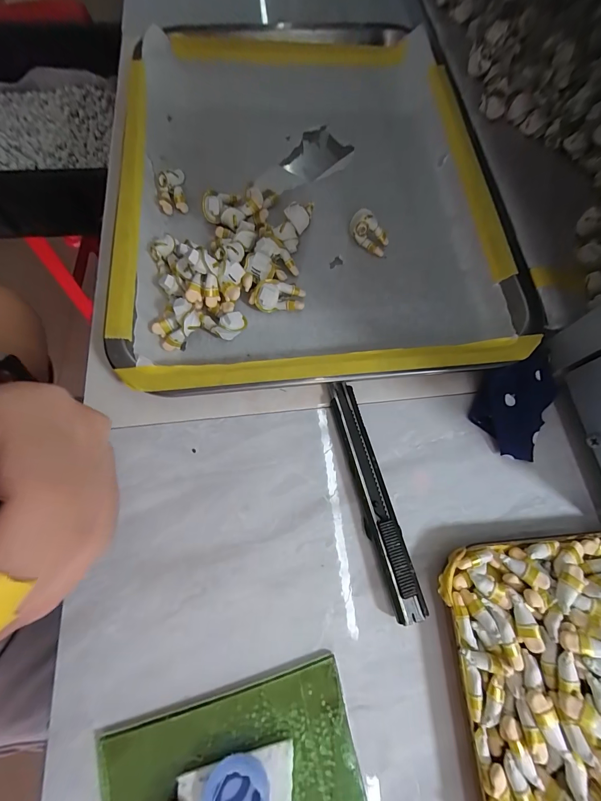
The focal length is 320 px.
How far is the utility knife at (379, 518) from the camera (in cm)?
17.6
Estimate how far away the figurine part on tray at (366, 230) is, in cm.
22.4
